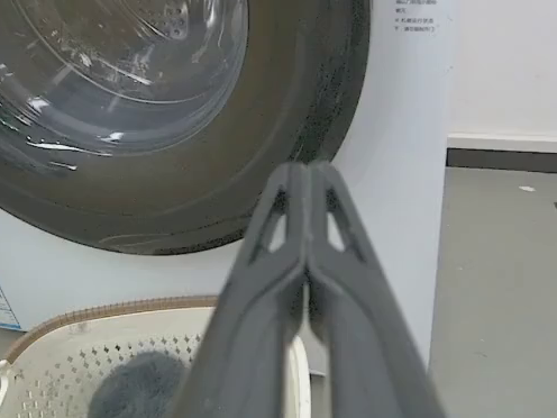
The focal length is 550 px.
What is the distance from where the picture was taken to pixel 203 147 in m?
0.491

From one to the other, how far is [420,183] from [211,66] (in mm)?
219

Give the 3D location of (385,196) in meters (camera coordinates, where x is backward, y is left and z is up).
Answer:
(-0.493, -0.096, 0.012)

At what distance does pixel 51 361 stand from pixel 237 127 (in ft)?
1.132

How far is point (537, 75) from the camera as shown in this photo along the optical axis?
2.925ft

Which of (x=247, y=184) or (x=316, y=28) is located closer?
(x=316, y=28)

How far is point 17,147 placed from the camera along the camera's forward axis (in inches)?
21.39

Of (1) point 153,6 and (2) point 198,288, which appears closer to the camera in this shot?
(1) point 153,6

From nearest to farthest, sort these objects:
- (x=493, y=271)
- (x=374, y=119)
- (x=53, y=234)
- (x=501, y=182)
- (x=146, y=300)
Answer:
(x=374, y=119)
(x=53, y=234)
(x=146, y=300)
(x=493, y=271)
(x=501, y=182)

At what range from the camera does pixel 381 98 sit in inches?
17.11

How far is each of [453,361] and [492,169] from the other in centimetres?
45.8

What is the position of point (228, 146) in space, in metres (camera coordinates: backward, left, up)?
(-0.476, 0.043, 0.054)

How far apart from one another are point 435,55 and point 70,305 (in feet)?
1.767

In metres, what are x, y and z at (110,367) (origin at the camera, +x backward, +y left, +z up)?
(-0.650, 0.190, -0.178)

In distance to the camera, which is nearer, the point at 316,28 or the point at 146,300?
the point at 316,28

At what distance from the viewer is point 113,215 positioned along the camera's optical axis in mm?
544

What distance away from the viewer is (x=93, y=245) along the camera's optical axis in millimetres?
574

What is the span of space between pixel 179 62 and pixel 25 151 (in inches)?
6.95

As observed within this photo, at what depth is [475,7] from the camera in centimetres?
85.1

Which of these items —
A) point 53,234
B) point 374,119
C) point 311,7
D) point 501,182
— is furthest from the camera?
point 501,182

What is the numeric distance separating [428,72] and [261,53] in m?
0.130

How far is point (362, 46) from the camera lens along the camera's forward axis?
0.370 m

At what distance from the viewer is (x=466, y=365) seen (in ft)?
2.301
